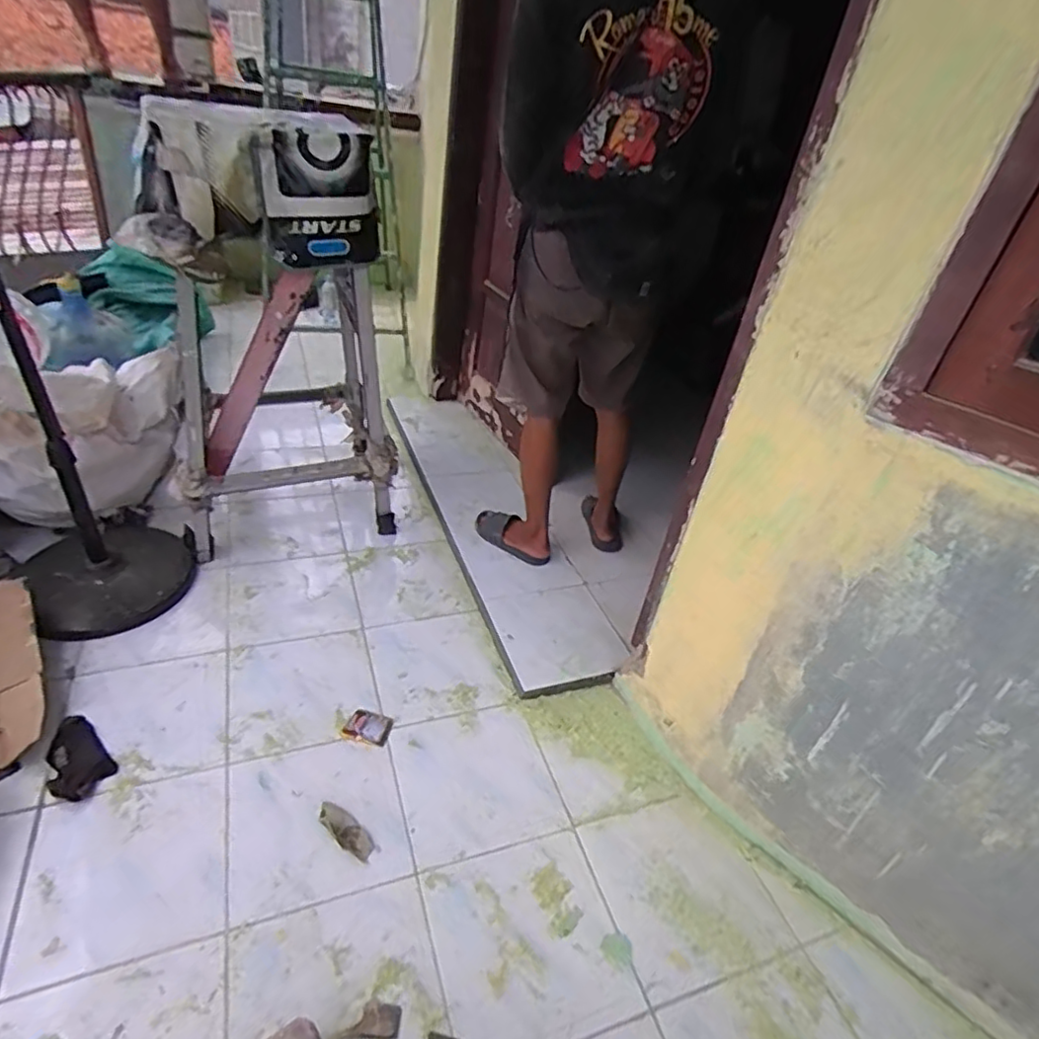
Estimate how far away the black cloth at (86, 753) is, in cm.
117.9
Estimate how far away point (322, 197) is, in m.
1.298
